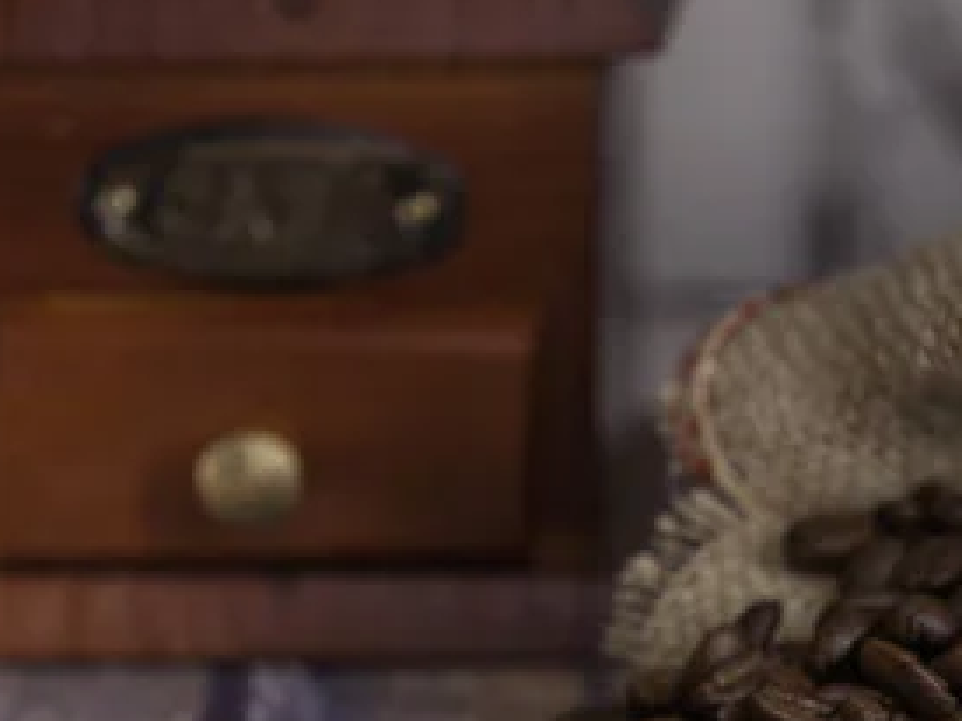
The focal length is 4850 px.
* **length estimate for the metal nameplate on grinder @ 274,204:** 1.9 inches
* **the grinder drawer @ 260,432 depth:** 25.2 inches
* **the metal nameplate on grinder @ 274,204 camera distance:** 24.9 inches
